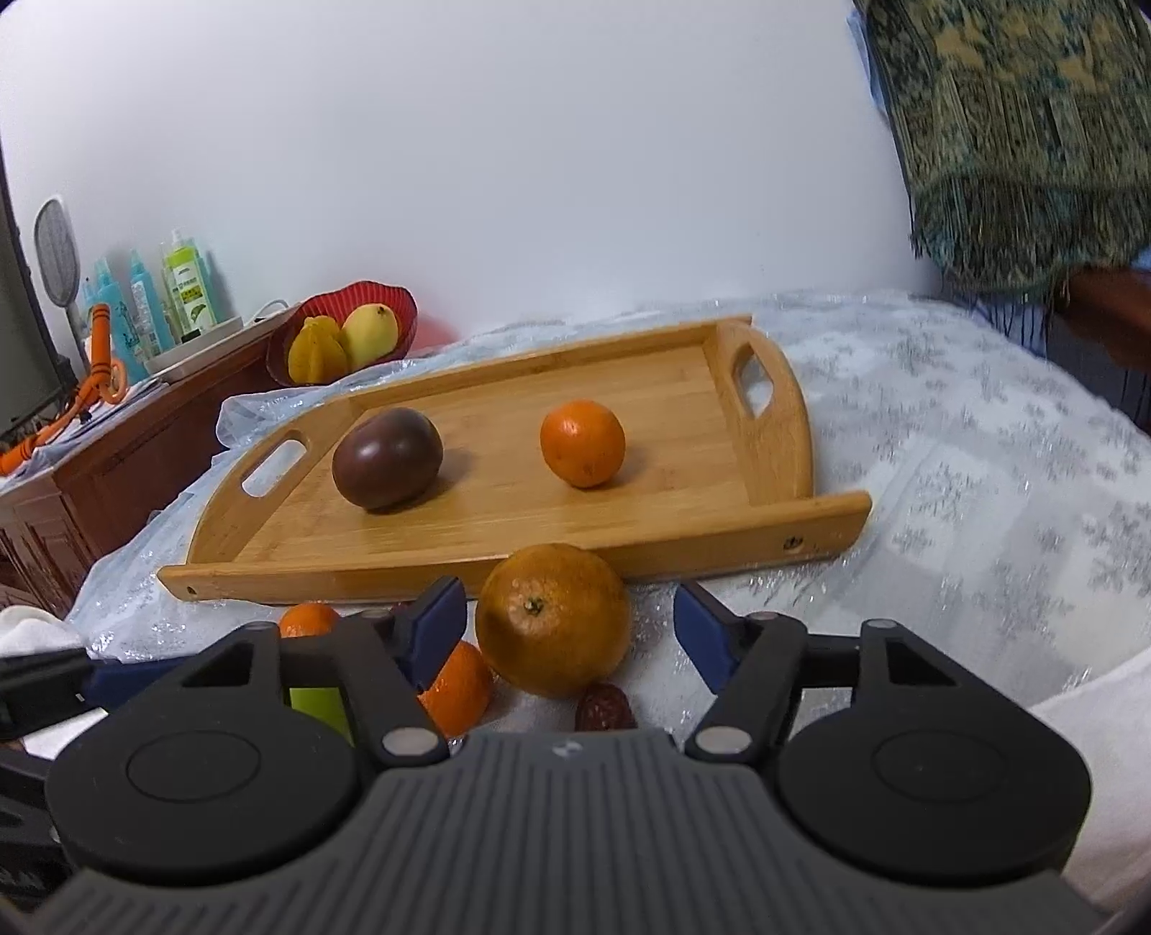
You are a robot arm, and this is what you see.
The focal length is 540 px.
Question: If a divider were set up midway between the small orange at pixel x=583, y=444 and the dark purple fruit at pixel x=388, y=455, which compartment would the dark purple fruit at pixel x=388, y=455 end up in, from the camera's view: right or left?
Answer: Left

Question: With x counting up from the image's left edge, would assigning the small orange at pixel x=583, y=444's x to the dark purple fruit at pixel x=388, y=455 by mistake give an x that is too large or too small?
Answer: Too large

